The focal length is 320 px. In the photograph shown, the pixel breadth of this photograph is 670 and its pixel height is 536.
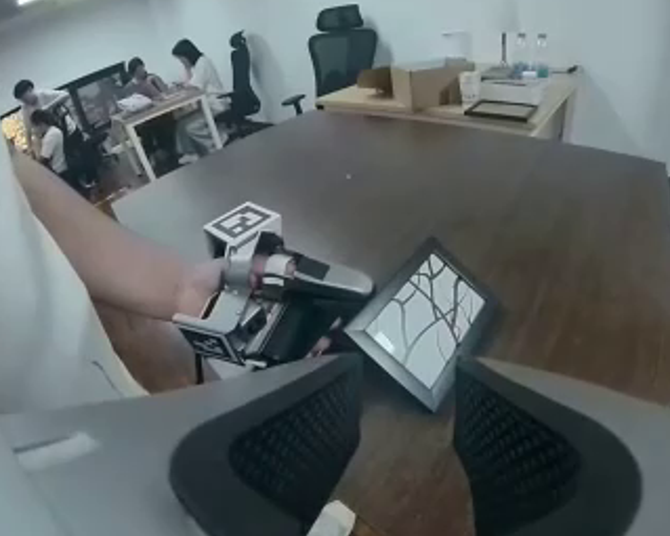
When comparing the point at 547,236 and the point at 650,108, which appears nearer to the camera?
the point at 547,236

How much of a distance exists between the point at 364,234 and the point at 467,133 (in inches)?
17.36

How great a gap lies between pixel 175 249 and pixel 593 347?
0.619m

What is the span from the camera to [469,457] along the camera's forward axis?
93mm

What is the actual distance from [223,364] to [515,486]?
1.103 ft

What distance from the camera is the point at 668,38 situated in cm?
63.3

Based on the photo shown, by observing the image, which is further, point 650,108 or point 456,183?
point 650,108

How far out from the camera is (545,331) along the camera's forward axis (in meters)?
0.273

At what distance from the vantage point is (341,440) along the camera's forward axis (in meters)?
0.101

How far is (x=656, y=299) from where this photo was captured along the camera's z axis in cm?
23.9

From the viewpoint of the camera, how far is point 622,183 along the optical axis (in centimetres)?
39.3

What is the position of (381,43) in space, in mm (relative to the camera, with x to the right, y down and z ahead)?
(230, -1401, 1684)

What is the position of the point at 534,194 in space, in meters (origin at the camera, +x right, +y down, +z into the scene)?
(0.322, -0.115, 0.440)

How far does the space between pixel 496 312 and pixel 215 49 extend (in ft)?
12.759

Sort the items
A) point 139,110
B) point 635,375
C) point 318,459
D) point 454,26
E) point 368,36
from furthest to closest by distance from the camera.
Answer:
point 139,110, point 368,36, point 454,26, point 635,375, point 318,459

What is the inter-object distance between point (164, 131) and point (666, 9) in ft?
12.428

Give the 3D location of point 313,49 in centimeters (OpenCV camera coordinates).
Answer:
(-19.8, -139.1, 180.1)

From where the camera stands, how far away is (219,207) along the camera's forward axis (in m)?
0.642

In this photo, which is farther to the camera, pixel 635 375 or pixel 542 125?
pixel 542 125

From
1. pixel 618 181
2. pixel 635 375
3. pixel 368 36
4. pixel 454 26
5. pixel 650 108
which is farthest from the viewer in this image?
pixel 368 36

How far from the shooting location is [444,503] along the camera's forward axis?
7.96 inches

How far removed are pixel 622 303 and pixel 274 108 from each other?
3161 millimetres

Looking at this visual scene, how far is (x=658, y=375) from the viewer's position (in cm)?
19.2
